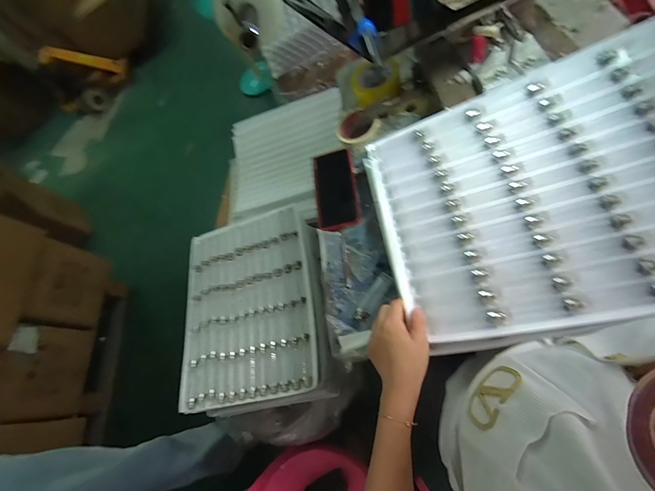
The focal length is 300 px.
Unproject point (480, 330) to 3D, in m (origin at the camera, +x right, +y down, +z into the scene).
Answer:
(0.192, 0.106, 0.377)

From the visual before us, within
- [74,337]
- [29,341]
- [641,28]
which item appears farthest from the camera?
[74,337]

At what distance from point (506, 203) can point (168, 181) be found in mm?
1522

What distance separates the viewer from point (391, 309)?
1.328 feet

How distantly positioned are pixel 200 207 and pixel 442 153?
136.4 centimetres

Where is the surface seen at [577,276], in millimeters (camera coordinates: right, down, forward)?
(301, 37, 363)

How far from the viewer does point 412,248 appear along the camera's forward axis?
0.446 m

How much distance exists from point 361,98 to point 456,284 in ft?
1.506

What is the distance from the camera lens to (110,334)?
1595 mm

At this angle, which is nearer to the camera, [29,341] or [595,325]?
[595,325]

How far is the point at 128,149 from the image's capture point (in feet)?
4.760

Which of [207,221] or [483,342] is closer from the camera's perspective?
[483,342]

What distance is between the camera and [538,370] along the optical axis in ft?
0.844

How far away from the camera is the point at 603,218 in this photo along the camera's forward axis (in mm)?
370

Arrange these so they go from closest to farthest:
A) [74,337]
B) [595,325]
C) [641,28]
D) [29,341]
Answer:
[595,325] < [641,28] < [29,341] < [74,337]

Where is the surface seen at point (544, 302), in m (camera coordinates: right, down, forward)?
(0.265, 0.069, 0.369)

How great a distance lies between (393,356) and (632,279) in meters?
0.286

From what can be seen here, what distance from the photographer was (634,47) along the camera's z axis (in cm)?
39.2

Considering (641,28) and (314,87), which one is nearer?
(641,28)

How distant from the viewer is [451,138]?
476 mm

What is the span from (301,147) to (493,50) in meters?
0.651

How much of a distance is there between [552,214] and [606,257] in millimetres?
75

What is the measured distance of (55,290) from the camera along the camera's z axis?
132.8 centimetres
